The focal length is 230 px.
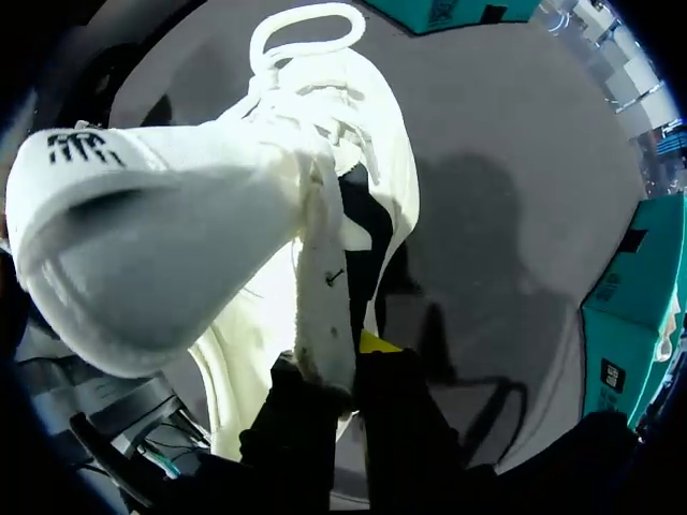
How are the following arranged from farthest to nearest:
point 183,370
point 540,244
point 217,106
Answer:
1. point 183,370
2. point 217,106
3. point 540,244

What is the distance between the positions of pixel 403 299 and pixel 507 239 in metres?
0.118

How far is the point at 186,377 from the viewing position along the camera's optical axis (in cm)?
24.4

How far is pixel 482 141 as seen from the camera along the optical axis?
0.181 meters

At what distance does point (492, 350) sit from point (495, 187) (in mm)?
165

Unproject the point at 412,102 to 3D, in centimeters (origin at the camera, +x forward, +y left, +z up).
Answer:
(19.0, -6.5, 14.6)

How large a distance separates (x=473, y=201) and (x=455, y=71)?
158 mm

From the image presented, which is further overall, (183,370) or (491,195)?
(183,370)

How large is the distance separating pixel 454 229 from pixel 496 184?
0.216 feet

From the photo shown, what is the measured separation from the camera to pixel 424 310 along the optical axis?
19.5 cm

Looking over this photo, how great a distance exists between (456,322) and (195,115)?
41.1cm

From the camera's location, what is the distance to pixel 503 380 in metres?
0.181

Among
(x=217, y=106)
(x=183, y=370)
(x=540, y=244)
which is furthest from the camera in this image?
(x=183, y=370)

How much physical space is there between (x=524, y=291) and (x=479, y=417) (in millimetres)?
167

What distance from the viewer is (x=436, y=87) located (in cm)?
18.5

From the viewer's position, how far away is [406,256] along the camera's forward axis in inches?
7.72

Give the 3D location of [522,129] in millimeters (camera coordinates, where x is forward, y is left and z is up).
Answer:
(171, -192, 130)

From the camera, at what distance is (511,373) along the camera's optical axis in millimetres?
180

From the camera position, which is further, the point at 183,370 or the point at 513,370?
the point at 183,370

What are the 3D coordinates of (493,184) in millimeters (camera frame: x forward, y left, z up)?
(181, -139, 61)

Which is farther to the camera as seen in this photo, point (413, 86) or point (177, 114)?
point (177, 114)

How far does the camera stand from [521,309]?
17.9 centimetres

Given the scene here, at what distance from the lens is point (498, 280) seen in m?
0.183
